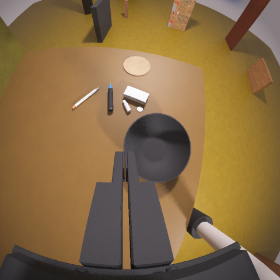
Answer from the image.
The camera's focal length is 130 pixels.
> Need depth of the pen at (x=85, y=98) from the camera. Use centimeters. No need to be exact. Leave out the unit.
40
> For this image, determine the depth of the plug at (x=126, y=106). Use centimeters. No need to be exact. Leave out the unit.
40
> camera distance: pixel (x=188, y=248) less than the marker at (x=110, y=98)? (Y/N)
N
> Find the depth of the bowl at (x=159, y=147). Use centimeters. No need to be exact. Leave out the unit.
40
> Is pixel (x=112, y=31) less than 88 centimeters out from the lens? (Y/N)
N
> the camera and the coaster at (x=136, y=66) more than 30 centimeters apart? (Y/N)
Y
